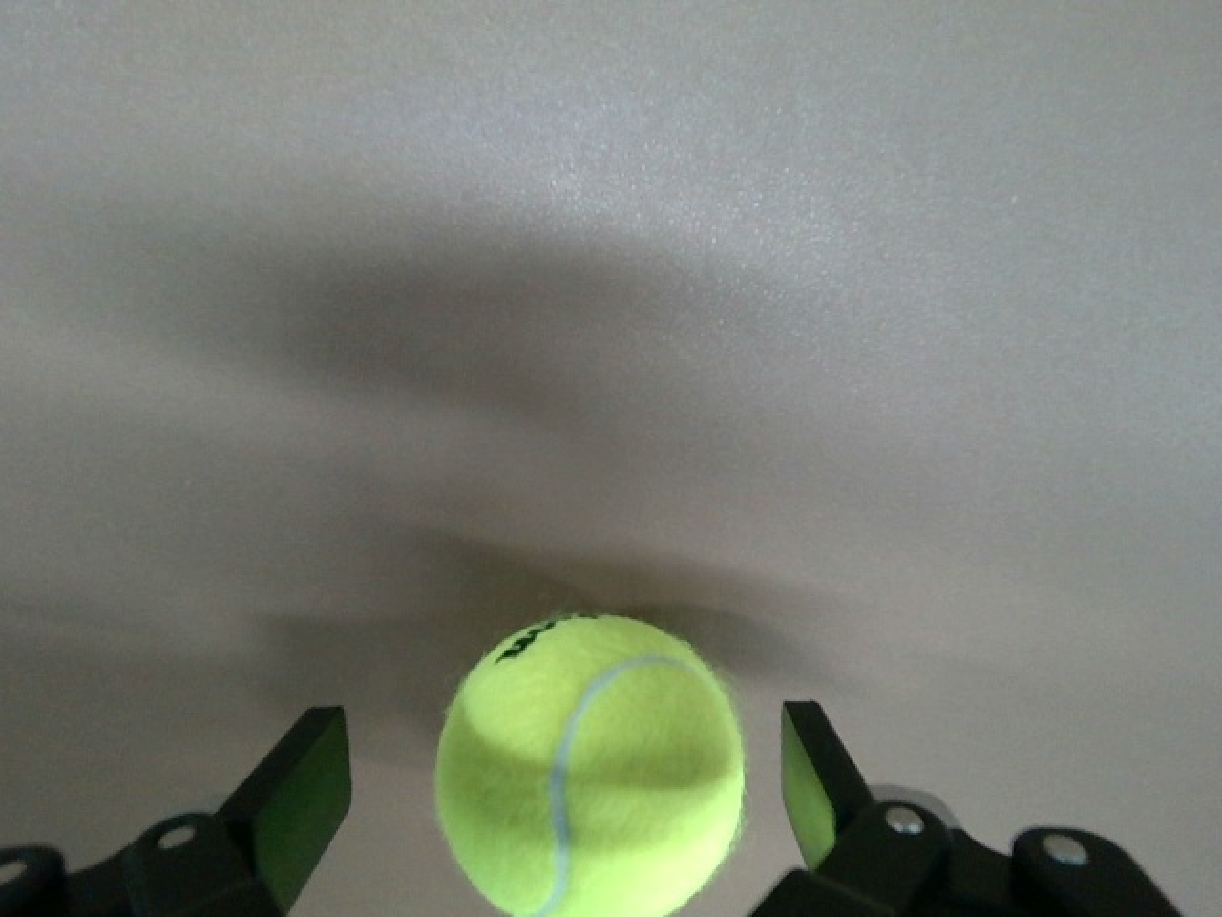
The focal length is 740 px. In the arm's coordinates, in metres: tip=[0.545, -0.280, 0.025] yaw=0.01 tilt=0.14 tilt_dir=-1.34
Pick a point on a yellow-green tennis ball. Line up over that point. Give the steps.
Yellow-green tennis ball: at (592, 765)
Where the gripper would land: (567, 730)
Error right in the image ≈ 0.006 m
Error up in the image ≈ 0.014 m, ignoring height (the point only appears below the landing spot because of the viewpoint)
Image right, in the arm's axes = (cos(yaw), sin(yaw)) = (cos(0.01), sin(0.01)) = (1.000, 0.010)
Image up, in the arm's axes = (-sin(yaw), cos(yaw)) = (-0.010, 1.000)
Move = error right × image right + error up × image up = 0.006 × (1.000, 0.010) + 0.014 × (-0.010, 1.000) = (0.006, 0.014) m
Goal = tip + move = (0.545, -0.280) + (0.006, 0.014) = (0.551, -0.266) m
Length of the move = √(0.006² + 0.014²) = 0.015 m
Lined up to begin with (within 0.02 m)? 0.015 < 0.02, so yes
